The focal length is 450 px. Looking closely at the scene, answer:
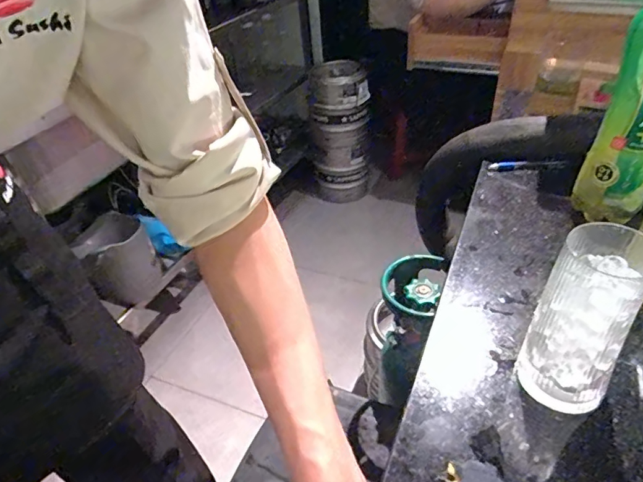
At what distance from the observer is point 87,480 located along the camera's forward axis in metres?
0.76

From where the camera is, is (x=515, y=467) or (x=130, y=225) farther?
(x=130, y=225)

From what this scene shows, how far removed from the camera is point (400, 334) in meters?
0.73

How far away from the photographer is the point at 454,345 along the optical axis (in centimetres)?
45.0

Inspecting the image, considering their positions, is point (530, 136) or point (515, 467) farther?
point (530, 136)

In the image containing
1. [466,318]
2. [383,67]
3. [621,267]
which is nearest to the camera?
[621,267]

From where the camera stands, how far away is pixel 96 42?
25.7cm

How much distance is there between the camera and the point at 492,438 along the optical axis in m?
0.37

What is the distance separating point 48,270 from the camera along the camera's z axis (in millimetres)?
474

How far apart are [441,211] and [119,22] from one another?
72.9 cm

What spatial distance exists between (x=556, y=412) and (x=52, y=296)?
1.624ft

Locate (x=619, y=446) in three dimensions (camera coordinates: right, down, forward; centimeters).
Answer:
(24.2, 16.7, 35.7)

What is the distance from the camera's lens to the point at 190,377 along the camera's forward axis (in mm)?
1354

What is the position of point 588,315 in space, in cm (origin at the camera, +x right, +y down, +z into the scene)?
(20.3, 5.6, 33.5)

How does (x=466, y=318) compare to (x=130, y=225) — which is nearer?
(x=466, y=318)

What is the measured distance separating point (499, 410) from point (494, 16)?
4.210ft

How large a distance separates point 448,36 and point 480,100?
0.21 meters

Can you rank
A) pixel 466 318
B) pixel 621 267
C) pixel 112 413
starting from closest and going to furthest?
pixel 621 267 < pixel 466 318 < pixel 112 413

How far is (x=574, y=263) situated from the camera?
1.070 feet

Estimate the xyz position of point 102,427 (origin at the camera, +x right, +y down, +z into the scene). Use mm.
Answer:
(-264, 226, 562)

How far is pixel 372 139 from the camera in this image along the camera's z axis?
1.71 metres

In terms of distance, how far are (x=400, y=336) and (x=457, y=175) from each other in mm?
301

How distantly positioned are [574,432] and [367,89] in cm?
147.0
